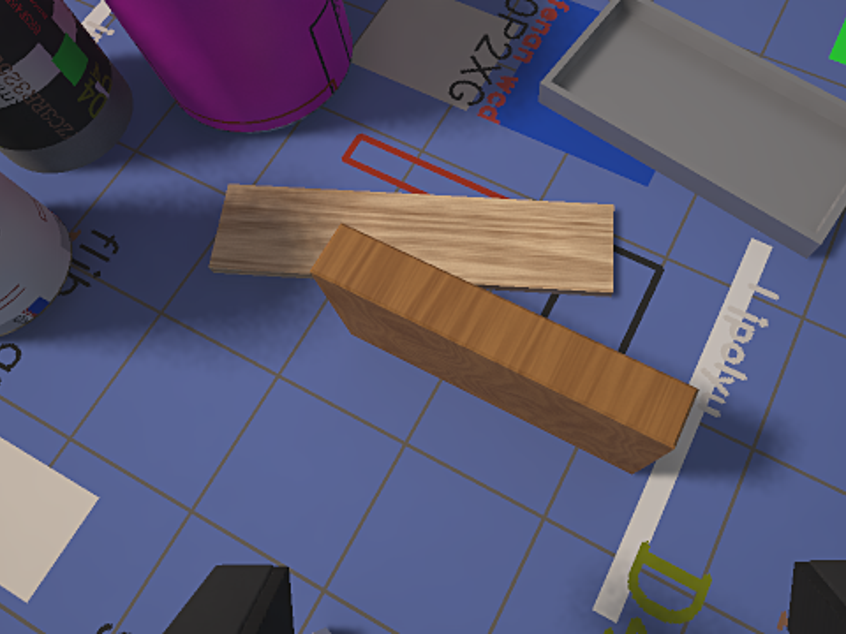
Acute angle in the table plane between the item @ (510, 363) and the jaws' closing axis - 28°
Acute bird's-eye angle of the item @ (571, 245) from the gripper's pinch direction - 5°
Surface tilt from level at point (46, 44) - 90°
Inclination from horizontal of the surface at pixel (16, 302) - 90°
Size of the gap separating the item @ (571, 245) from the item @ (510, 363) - 0.5 centimeters
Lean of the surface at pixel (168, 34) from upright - 0°
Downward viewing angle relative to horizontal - 69°
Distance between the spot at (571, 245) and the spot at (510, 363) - 7.8 centimeters
